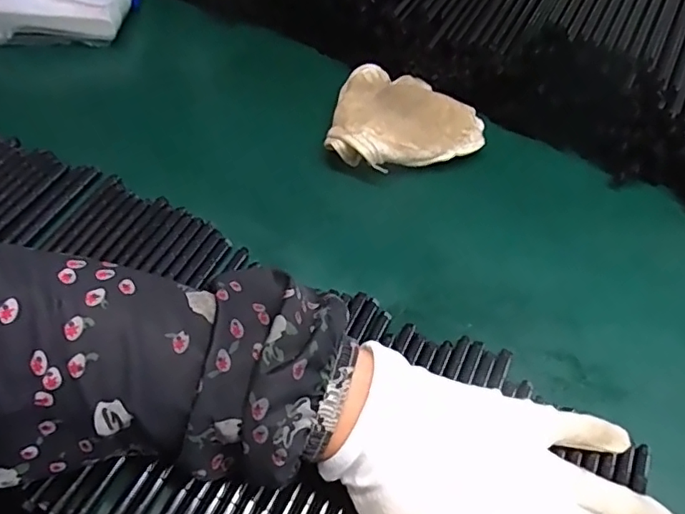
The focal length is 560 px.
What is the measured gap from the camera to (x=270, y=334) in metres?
0.234

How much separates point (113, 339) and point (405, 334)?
0.163 metres

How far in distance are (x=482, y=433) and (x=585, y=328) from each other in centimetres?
11.3

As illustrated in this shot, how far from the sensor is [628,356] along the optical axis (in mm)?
328

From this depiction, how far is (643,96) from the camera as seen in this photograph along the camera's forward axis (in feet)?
1.228

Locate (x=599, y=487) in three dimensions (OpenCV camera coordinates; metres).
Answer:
(0.122, 0.109, 0.266)

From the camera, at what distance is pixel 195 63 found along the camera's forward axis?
480mm

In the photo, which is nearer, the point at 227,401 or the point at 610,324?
the point at 227,401

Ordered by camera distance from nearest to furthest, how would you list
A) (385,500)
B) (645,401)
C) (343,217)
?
(385,500) < (645,401) < (343,217)

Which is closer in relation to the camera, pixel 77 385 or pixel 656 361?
pixel 77 385

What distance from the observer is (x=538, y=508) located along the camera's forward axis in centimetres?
25.4

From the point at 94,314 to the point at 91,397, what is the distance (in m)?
0.032

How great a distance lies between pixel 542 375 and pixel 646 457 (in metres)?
0.063

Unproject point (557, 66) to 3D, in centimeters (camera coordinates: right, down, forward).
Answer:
(14.6, -13.0, 38.2)

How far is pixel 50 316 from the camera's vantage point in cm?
21.1

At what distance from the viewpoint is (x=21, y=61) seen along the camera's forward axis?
1.556 ft

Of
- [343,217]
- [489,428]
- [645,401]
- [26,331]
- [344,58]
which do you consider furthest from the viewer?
[344,58]

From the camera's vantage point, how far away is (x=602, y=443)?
11.10 inches

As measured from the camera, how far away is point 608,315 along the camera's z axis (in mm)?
343

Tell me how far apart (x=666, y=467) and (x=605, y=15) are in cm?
29.2

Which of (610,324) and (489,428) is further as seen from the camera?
(610,324)

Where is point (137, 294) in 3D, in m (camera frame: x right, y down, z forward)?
(-0.084, 0.015, 0.231)

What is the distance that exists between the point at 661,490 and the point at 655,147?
0.219 meters
